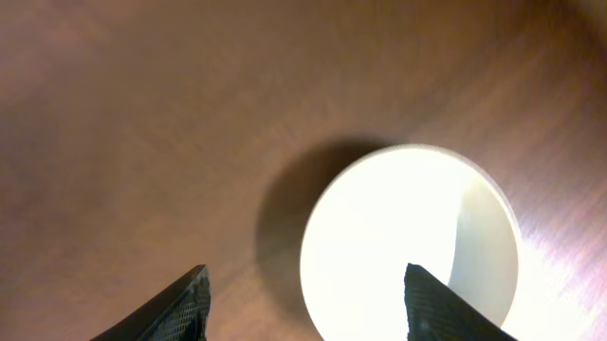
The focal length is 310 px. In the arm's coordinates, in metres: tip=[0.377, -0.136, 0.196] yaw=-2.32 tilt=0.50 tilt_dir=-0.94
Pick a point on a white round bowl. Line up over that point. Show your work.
White round bowl: pixel (408, 247)
Spot straight below the gripper: (279, 218)
Gap right in the picture ≈ 0.131 m
Gap up in the picture ≈ -0.030 m
Picture right, in the arm's axes = (cos(yaw), sin(yaw)) = (cos(-2.32), sin(-2.32)) = (-0.681, -0.732)
Picture up, in the arm's axes = (-sin(yaw), cos(yaw)) = (0.732, -0.681)
Move = gap right × picture right + gap up × picture up = 0.131 × (-0.681, -0.732) + (-0.030) × (0.732, -0.681) = (-0.111, -0.075) m
Target = tip + move = (0.377, -0.136) + (-0.111, -0.075) = (0.266, -0.211) m
Distance to move = √((-0.111)² + (-0.075)²) = 0.134 m
Lined up already (within 0.02 m)? 0.134 ≥ 0.02, so no
